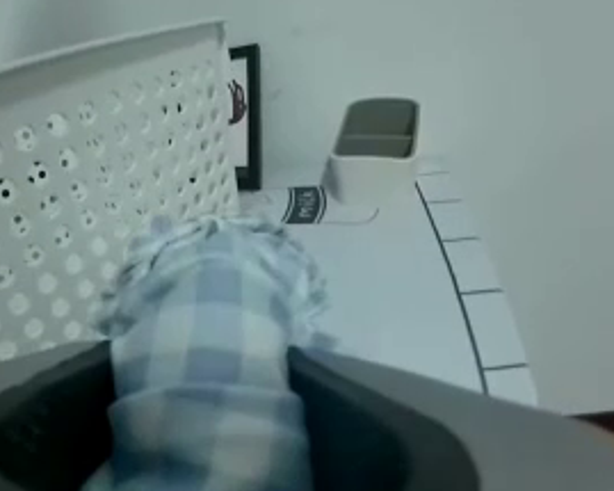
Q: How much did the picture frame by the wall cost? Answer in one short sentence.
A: The photo can't tell us what the frame cost.
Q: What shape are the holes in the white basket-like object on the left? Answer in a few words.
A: Round.
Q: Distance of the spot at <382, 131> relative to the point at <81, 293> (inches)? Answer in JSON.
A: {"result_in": 14.8}
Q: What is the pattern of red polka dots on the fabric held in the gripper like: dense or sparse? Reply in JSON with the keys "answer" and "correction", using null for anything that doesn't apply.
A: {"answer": null, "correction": "The fabric has no red polka dots; it has a blue and white checked pattern."}
